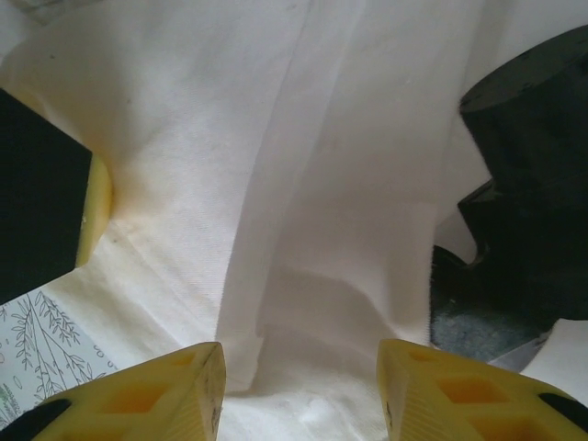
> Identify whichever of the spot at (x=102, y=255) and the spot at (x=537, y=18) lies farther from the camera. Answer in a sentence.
The more distant is the spot at (x=102, y=255).
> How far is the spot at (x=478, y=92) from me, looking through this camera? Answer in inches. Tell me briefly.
3.8 in, roughly.
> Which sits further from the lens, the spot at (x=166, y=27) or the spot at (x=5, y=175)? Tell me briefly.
The spot at (x=166, y=27), I'd say.
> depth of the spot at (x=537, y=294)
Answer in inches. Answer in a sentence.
Its depth is about 3.9 in.
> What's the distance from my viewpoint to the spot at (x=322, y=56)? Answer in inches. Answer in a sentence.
It's roughly 4.2 in from the lens.
